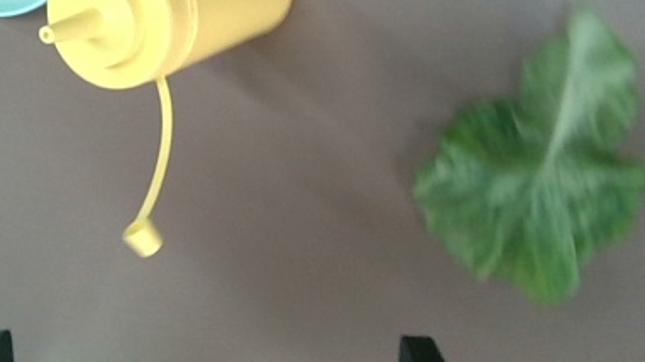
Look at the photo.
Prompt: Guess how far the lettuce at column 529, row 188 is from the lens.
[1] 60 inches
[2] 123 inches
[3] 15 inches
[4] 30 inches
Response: 3

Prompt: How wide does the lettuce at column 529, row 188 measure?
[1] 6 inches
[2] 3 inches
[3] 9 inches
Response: 1

